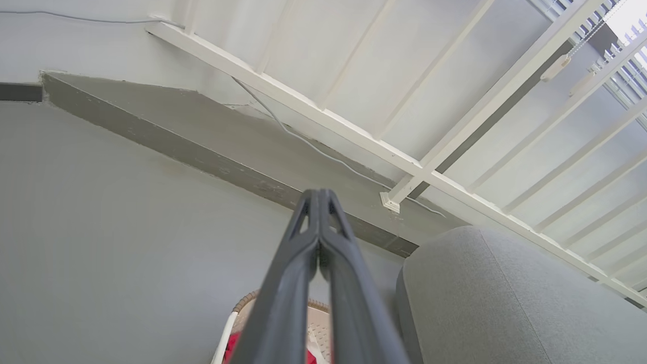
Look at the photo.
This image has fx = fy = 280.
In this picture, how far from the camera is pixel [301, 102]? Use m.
That's 0.768 metres.

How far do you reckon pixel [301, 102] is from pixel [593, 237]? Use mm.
approx 1319 millimetres

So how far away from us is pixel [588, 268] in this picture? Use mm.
I'd say 1212 millimetres.

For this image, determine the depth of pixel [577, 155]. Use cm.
The depth is 92.1 centimetres.

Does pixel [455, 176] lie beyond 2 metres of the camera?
no

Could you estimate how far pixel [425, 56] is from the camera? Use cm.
Roughly 92.7 centimetres from the viewpoint.

